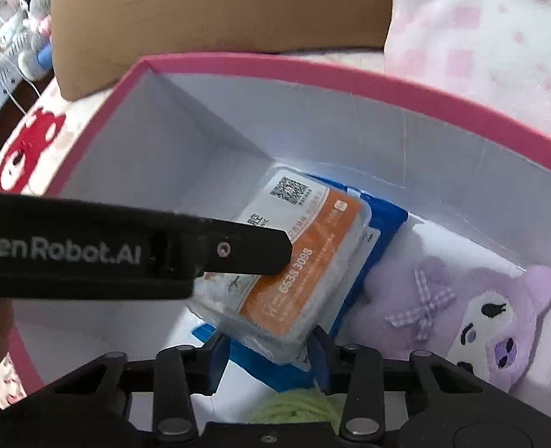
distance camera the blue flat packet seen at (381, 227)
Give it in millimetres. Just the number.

174

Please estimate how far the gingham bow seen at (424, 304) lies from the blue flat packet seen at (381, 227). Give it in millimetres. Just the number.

53

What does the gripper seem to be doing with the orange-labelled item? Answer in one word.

Grasping

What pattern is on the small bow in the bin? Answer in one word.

Gingham

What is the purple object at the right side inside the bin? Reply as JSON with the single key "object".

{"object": "plush toy"}

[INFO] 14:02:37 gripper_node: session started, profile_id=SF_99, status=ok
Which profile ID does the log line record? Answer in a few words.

Profile ID SF_99

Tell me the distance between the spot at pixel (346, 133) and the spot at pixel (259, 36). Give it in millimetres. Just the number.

185

